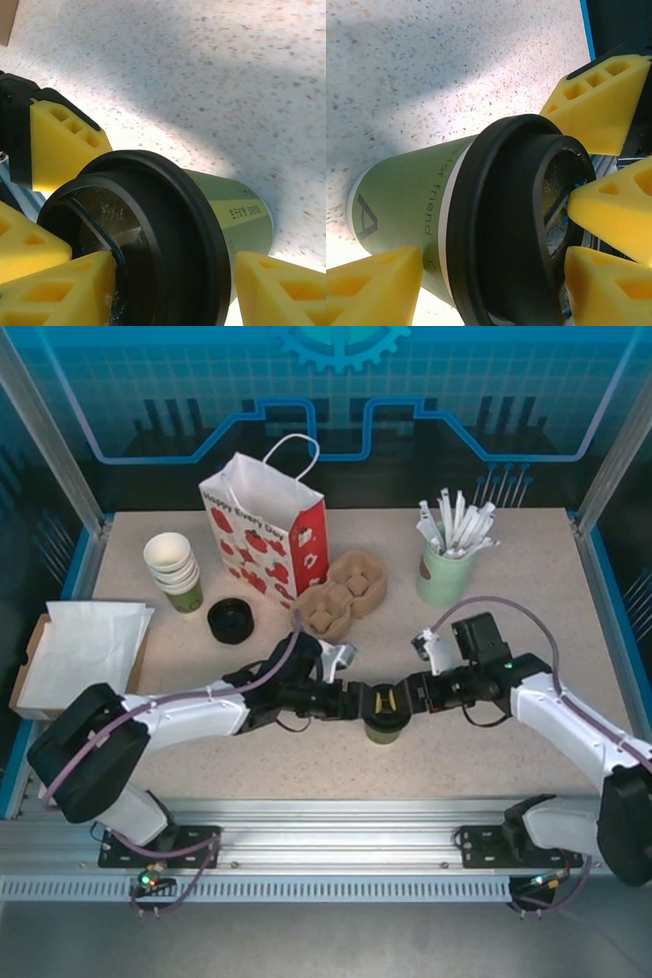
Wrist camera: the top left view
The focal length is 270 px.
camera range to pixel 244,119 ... 18.9 centimetres
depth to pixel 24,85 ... 14.6 centimetres
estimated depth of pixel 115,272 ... 9.2 centimetres
